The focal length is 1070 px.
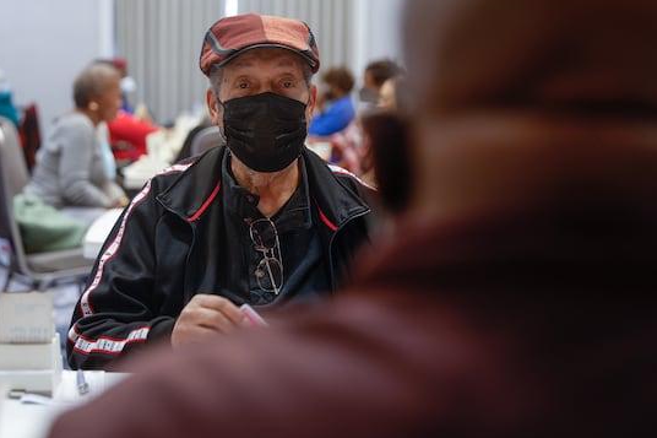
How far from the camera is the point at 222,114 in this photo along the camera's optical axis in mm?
2217

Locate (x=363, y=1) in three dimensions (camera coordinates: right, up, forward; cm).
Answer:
(37, 232, 1150)

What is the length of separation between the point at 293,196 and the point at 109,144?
5070 millimetres

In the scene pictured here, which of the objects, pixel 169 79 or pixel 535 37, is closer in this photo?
pixel 535 37

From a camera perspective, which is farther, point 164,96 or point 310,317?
point 164,96

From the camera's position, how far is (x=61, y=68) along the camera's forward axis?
11.2 m

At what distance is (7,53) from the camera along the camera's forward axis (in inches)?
432

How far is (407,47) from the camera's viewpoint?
715 mm

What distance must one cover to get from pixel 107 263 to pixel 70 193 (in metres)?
3.41

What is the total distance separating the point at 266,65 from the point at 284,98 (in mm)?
81

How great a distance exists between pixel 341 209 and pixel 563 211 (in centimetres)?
147

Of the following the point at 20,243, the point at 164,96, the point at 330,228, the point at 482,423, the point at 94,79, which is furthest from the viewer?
the point at 164,96

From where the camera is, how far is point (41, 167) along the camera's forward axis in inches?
214

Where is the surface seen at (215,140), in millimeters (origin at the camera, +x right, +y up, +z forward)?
(-382, 264, 3624)

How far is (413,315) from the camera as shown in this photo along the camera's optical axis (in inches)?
25.7

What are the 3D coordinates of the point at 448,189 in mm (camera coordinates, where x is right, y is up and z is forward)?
(76, 19, 680)

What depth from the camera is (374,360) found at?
0.64 m

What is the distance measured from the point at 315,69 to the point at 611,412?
166 cm

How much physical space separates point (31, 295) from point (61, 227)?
9.13ft

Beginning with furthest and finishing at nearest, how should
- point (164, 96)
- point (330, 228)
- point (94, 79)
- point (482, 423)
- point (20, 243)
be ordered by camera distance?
point (164, 96), point (94, 79), point (20, 243), point (330, 228), point (482, 423)

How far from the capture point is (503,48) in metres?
0.66

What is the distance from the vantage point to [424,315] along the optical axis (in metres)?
0.65

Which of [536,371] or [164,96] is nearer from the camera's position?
[536,371]
